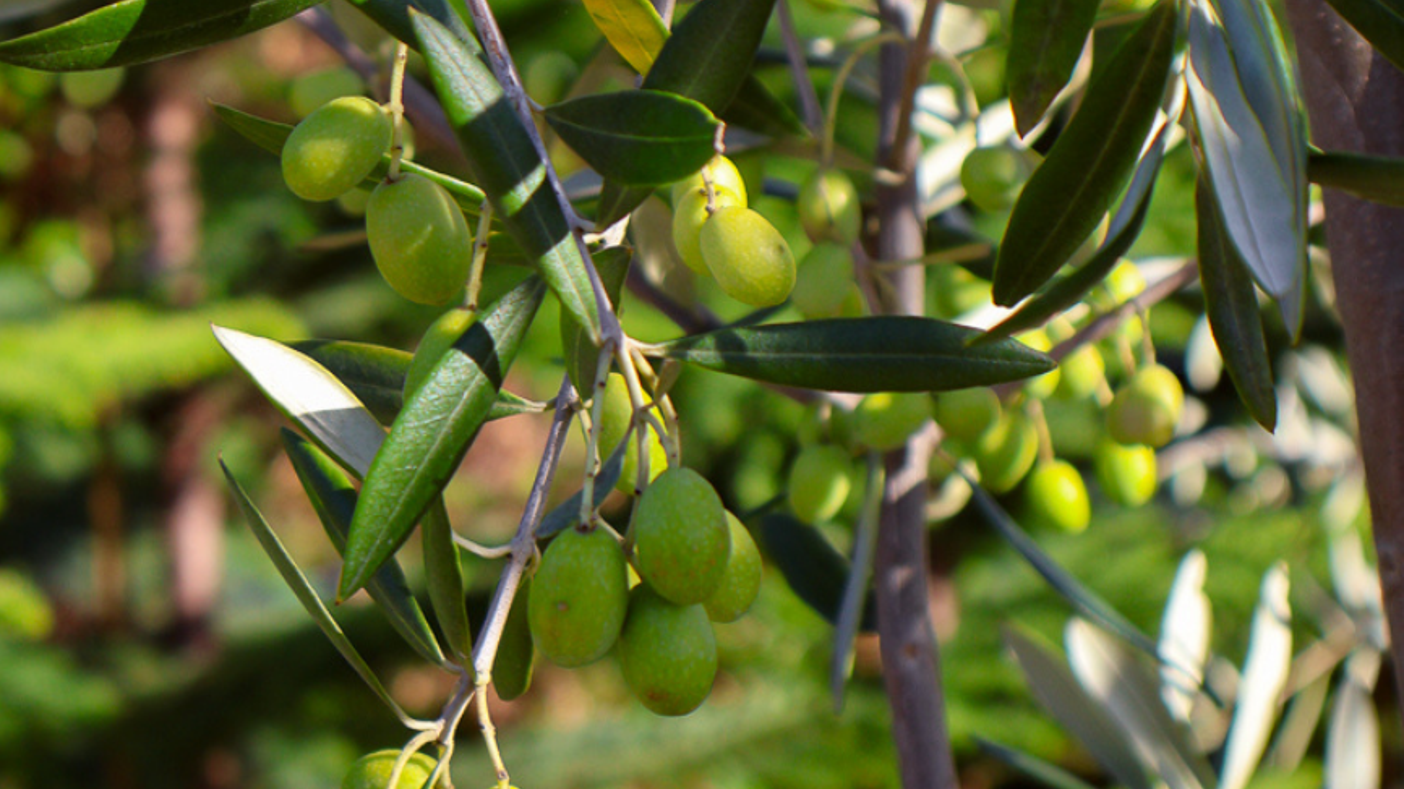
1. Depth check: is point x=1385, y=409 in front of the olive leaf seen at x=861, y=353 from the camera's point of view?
No.
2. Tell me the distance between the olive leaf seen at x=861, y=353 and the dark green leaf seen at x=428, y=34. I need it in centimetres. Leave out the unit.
8.1
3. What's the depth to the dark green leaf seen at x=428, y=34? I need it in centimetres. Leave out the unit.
30.4
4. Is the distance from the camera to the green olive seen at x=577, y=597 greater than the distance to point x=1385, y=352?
No.
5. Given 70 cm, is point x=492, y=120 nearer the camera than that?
Yes.
